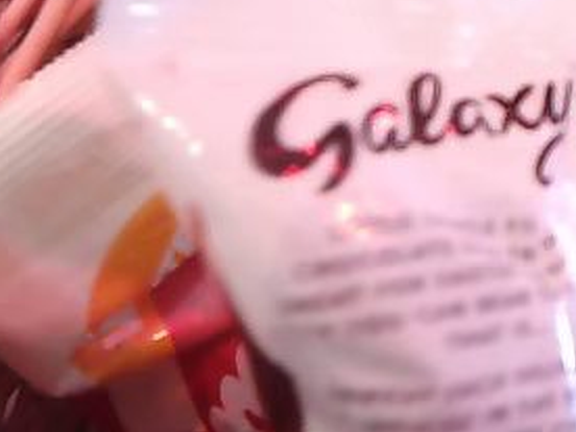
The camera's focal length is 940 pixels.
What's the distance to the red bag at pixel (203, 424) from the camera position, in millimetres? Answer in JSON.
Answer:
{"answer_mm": 153}
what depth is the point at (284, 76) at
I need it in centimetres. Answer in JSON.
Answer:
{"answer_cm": 8.9}
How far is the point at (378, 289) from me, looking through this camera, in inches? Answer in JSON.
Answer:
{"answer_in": 3.3}
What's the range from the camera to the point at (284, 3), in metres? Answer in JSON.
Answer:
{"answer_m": 0.093}
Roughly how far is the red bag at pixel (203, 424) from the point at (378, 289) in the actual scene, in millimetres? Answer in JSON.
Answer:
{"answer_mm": 76}
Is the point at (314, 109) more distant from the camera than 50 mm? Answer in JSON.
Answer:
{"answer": true}
